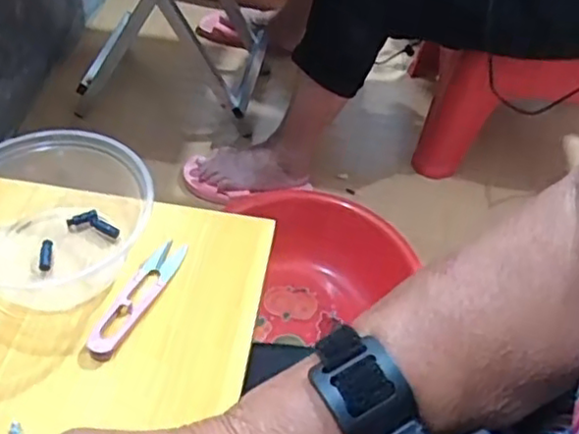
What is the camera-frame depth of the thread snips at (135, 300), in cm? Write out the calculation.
Edge pixels: (182, 245), (93, 358)
Real size parallel to the image plane ≈ 9.9 cm
Size in the image = √((182 − 93)² + (358 − 245)²) = 144 px
Focal length ≈ 660 px
Distance from the camera = focal length × real size / size in the image = 660 × 9.9 / 144 = 45.4 cm
